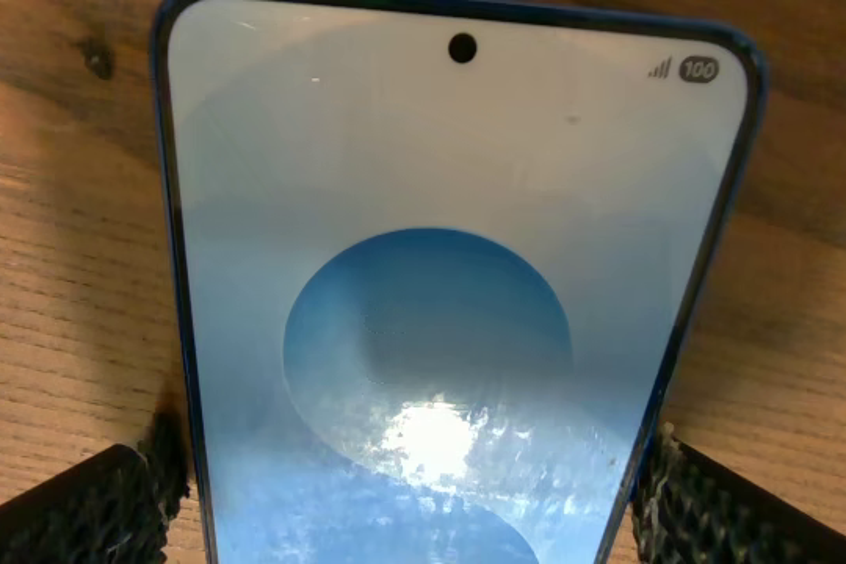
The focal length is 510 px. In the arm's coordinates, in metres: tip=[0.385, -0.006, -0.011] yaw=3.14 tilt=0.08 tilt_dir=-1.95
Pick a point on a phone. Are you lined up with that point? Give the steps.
Phone: pixel (453, 165)
Going straight down, the gripper lands at: (405, 462)
Offset right in the image ≈ 0.006 m
Offset up in the image ≈ 0.057 m
Image right, in the arm's axes = (cos(yaw), sin(yaw)) = (cos(3.14), sin(3.14)) = (-1.000, 0.002)
Image up, in the arm's axes = (-sin(yaw), cos(yaw)) = (-0.002, -1.000)
Move = offset right * image right + offset up * image up = 0.006 * (-1.000, 0.002) + 0.057 * (-0.002, -1.000) = (-0.006, -0.057) m
Target = tip + move = (0.385, -0.006) + (-0.006, -0.057) = (0.379, -0.063) m
Distance to move = sqrt((-0.006)^2 + (-0.057)^2) = 0.057 m
Lined up (within 0.02 m)? 0.057 >= 0.02, so no
